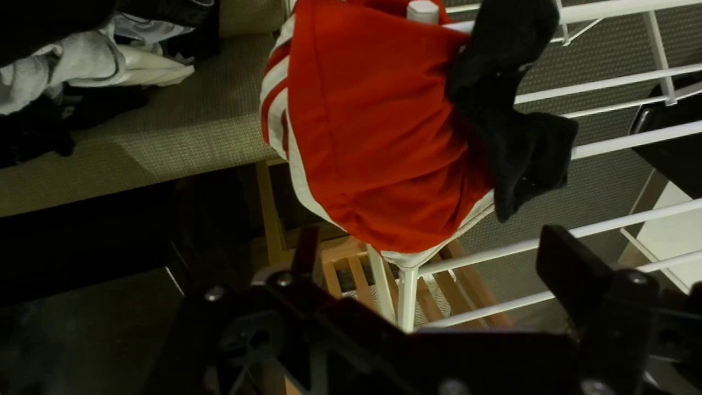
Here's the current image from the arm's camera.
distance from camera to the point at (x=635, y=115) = 178 cm
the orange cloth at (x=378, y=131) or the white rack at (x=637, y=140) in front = The orange cloth
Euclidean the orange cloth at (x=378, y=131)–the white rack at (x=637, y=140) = 24 cm
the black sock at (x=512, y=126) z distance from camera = 24 cm
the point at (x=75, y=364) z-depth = 65 cm
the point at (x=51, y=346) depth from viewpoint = 61 cm
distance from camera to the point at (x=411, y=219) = 29 cm
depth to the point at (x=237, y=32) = 74 cm
